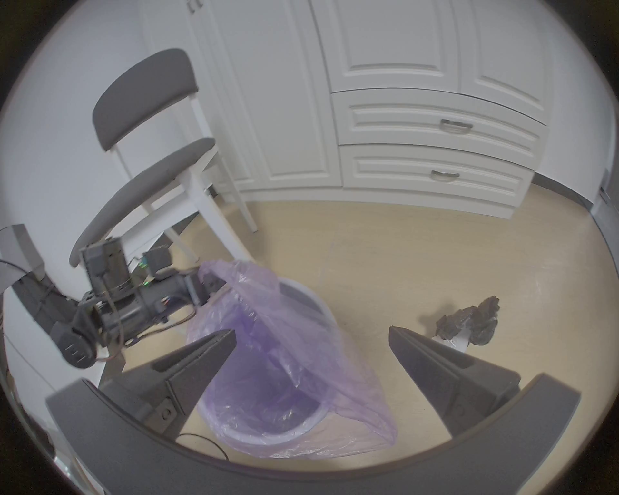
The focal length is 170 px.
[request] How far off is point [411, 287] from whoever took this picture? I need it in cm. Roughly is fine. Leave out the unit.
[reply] 43
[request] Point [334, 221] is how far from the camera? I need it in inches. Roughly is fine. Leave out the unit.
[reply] 27
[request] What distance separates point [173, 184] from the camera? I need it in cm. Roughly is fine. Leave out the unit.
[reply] 21
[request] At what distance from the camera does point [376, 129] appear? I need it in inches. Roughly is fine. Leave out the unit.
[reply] 18
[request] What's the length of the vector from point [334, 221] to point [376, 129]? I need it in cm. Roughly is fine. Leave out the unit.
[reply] 38
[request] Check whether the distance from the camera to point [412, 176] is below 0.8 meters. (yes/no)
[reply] yes
